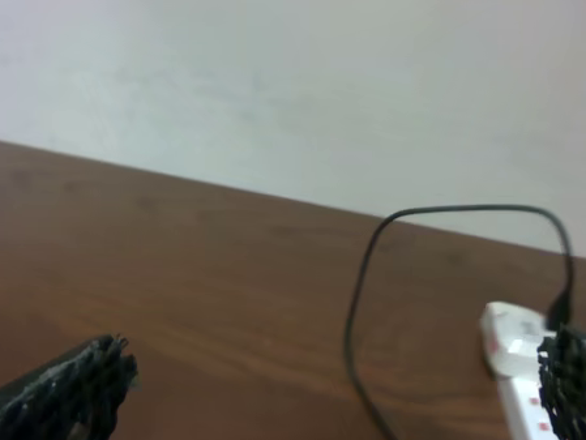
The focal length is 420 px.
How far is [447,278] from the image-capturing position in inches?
18.88

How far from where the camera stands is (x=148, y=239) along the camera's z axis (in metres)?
0.506

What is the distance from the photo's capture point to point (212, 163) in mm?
652

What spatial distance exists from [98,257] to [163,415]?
0.730 ft

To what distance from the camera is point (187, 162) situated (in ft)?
2.169

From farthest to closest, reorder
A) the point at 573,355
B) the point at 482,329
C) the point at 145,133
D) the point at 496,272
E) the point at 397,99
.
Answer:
the point at 145,133 > the point at 397,99 > the point at 496,272 > the point at 482,329 > the point at 573,355

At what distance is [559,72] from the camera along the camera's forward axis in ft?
1.609

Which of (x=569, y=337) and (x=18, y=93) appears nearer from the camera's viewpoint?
(x=569, y=337)

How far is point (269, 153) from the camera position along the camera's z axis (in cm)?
62.4

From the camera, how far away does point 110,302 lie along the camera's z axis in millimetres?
402

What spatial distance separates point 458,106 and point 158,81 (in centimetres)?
42.0

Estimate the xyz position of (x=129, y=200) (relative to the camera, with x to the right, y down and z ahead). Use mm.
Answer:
(-221, -27, 595)

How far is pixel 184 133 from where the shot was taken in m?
0.643

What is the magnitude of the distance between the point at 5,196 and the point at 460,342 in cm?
57.7

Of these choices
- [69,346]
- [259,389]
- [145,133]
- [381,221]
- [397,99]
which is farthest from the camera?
[145,133]

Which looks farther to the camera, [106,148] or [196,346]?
[106,148]

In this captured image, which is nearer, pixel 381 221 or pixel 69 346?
pixel 69 346

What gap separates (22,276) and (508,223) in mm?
588

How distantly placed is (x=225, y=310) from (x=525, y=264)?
0.382 meters

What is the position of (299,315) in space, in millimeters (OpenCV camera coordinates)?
(7, 90, 404)

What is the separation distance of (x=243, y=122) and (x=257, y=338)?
346 mm

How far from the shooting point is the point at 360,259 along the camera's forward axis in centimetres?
50.4

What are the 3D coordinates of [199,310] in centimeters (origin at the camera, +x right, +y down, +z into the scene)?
(-8.6, 8.3, 40.0)
